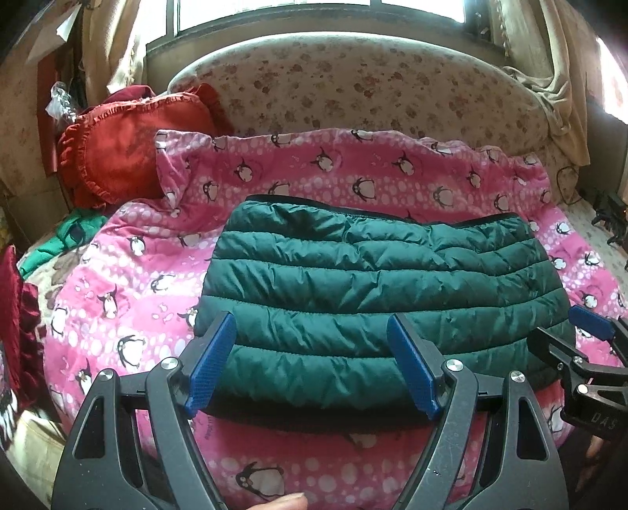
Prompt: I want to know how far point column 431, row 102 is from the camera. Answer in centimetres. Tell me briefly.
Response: 47.2 centimetres from the camera.

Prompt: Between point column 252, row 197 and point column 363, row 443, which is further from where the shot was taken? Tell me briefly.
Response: Point column 252, row 197.

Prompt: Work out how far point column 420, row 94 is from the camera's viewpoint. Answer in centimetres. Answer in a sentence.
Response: It's roughly 46.9 centimetres from the lens.

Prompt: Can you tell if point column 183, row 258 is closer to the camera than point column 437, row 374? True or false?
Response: False.

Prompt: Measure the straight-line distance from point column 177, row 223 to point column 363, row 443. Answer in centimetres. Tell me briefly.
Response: 50.3 centimetres or so.

